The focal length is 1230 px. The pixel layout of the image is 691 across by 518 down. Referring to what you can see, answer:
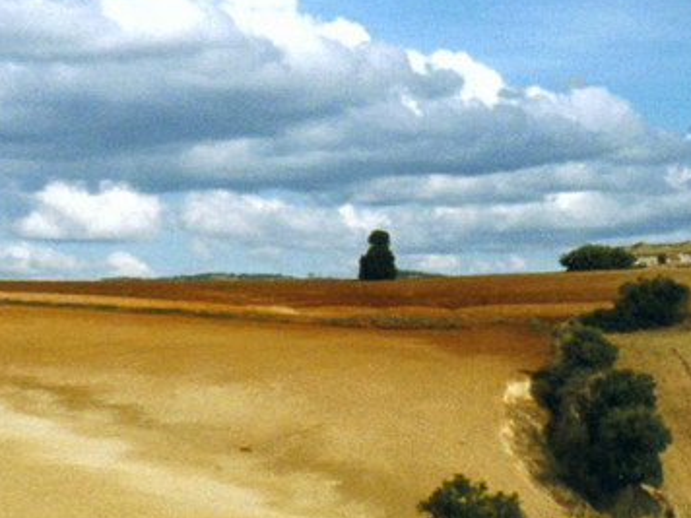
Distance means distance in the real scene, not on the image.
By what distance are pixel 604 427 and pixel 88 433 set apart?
17.7 m

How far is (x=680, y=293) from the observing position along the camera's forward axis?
62311 millimetres

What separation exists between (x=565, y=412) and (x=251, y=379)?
12533 millimetres

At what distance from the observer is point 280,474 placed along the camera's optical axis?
39.4 meters

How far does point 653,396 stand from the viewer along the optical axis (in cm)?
4447

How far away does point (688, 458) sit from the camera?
43.5 meters

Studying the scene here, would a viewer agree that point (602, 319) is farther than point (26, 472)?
Yes

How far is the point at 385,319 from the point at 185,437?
83.2 ft

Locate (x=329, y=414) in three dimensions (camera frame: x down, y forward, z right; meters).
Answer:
(5.77, 45.11, -0.61)

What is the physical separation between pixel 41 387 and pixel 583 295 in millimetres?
38789

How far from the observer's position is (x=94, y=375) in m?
49.8

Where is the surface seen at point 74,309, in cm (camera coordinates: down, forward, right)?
(296, 7047, -1551)

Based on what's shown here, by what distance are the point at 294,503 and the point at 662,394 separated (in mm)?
19630

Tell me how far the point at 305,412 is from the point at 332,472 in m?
5.76

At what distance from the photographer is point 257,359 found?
52.7m

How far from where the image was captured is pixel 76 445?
40192 millimetres

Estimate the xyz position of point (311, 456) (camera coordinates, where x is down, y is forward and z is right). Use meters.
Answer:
(6.71, 41.12, -1.15)

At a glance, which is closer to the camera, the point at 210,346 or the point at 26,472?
the point at 26,472

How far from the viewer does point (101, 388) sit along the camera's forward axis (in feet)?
157

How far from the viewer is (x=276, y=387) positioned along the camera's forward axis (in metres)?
48.4
